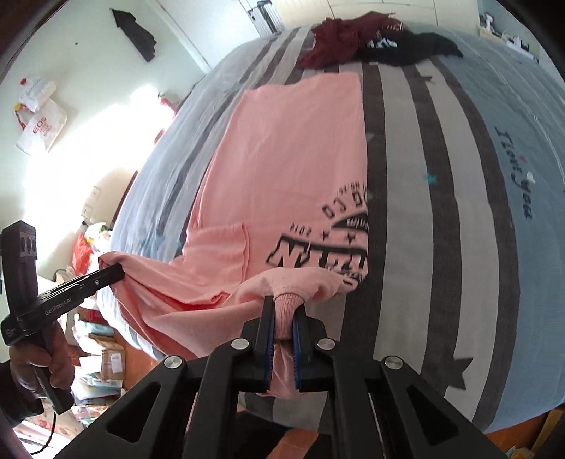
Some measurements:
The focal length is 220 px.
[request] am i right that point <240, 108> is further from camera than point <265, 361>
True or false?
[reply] true
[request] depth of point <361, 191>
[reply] roughly 9.9 in
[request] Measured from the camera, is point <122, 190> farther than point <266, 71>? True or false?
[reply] true
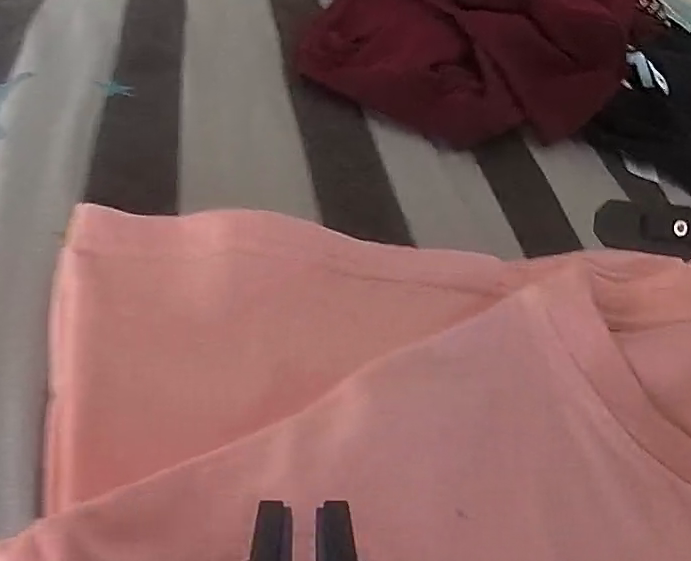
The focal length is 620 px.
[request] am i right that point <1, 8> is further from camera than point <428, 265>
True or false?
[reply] true
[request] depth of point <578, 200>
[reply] roughly 13.4 in
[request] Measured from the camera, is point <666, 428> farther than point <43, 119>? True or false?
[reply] false
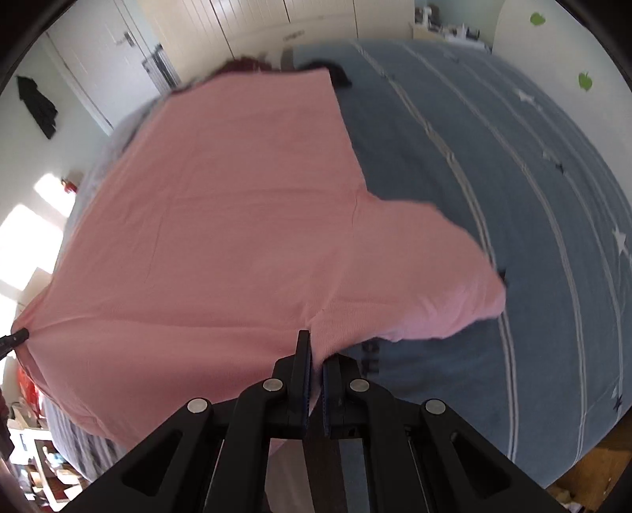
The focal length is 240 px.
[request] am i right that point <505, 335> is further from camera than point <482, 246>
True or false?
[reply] false
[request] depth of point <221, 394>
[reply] roughly 5.7 in
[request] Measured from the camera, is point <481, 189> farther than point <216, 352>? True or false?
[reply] true
